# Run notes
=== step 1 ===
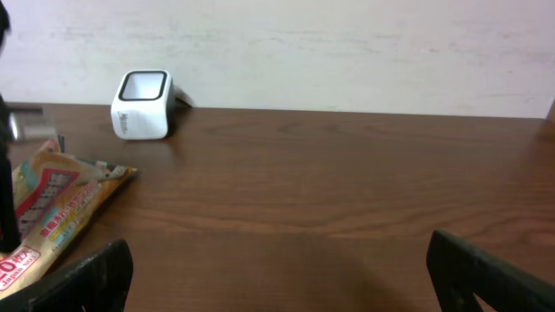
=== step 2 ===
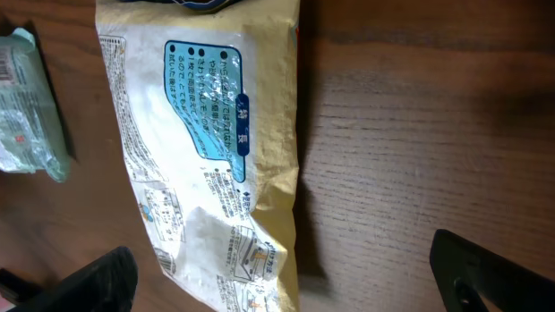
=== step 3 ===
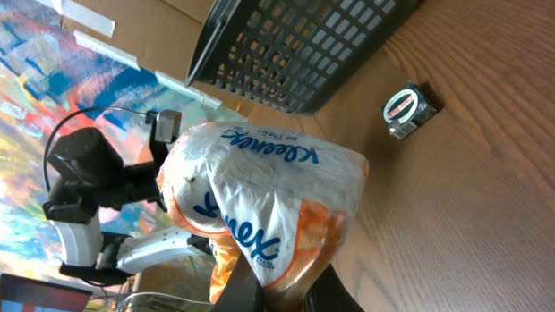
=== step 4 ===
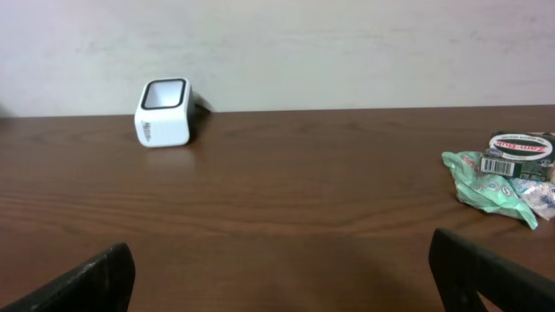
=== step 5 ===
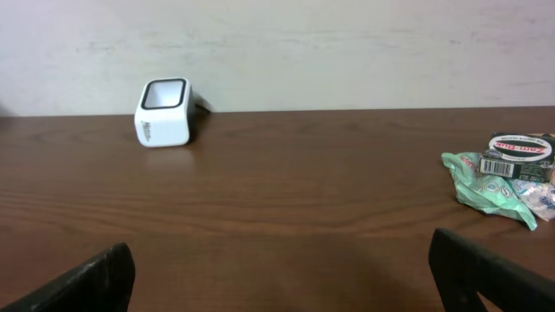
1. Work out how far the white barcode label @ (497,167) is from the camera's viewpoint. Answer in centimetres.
Roughly 33.5 centimetres from the viewpoint.
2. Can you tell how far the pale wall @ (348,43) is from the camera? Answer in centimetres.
52.0 centimetres, roughly.
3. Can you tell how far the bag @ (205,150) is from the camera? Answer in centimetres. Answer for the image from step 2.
13.3 centimetres.
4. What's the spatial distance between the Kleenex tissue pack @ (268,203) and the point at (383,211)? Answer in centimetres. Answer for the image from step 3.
Best guess: 38.4 centimetres.
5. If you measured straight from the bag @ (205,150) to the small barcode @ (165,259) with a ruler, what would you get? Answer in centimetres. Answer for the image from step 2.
Roughly 11.5 centimetres in a straight line.
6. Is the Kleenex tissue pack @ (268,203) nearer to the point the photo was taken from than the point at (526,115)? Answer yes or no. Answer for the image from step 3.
Yes
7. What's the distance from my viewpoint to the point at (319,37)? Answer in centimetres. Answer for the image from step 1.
The point at (319,37) sits about 53.6 centimetres away.
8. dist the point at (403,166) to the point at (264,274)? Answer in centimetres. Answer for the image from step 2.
Looks like 9.4 centimetres.
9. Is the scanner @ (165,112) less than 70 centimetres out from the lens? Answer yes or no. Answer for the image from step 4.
Yes
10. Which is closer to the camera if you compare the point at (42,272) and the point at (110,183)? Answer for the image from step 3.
The closer one is the point at (110,183).
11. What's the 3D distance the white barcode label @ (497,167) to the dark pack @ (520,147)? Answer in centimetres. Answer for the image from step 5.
Somewhere around 3.6 centimetres.
